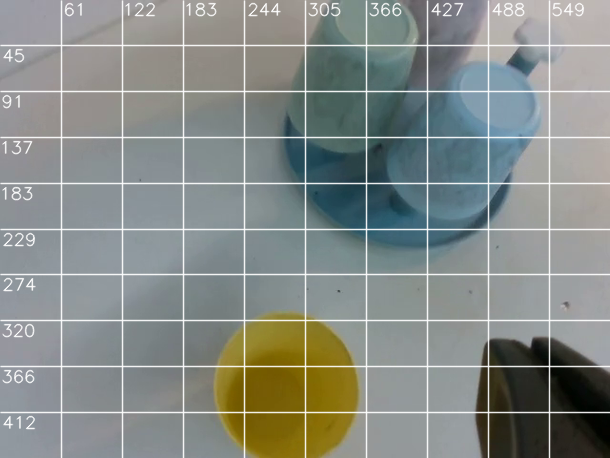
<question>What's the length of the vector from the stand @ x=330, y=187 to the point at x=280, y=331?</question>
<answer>0.155 m</answer>
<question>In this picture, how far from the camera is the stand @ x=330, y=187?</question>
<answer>0.463 m</answer>
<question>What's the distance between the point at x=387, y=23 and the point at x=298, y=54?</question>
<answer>0.164 m</answer>
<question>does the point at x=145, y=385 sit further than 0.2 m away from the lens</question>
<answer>Yes</answer>
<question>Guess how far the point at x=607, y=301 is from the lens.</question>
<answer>0.451 m</answer>
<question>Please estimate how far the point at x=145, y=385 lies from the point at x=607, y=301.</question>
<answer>0.353 m</answer>
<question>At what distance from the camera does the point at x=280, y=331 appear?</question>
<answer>0.347 m</answer>
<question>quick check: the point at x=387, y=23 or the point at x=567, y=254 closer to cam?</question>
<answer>The point at x=387, y=23</answer>
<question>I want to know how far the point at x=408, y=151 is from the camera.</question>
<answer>0.405 m</answer>
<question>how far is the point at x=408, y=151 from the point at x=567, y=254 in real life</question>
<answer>0.166 m</answer>
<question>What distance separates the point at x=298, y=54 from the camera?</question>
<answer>0.520 m</answer>
